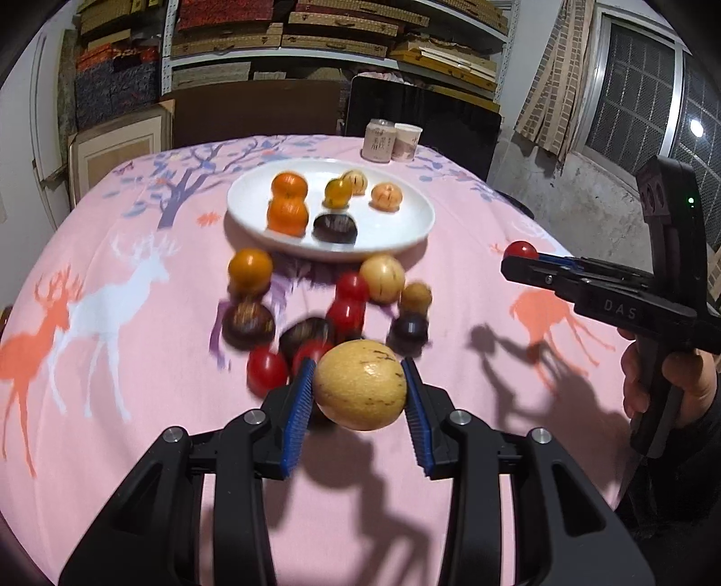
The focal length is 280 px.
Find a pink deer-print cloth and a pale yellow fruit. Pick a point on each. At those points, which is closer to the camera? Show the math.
Pink deer-print cloth: pixel (135, 315), depth: about 18.7 cm
Pale yellow fruit: pixel (359, 390), depth: about 9.4 cm
Comparison: 9.4 < 18.7
Answer: pale yellow fruit
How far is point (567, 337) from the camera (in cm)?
25.6
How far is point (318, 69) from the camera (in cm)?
106.9
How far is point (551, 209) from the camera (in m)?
1.277
